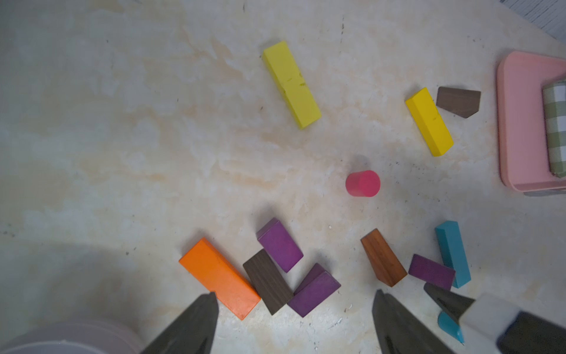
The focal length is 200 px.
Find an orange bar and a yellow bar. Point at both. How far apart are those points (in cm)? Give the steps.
Orange bar: pixel (203, 261), depth ≈ 20.2 cm
Yellow bar: pixel (278, 57), depth ≈ 22.3 cm
Offset across the image ≈ 22.1 cm
Depth offset = 22.3 − 20.2 = 2.1 cm
Total distance = √(offset across the image² + depth offset²) = √(22.1² + 2.1²) = 22.2 cm
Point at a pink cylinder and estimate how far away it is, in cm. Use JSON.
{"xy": [362, 182], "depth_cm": 23.2}
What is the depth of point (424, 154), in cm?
29.4
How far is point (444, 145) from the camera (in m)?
0.284
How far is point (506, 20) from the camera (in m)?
0.345
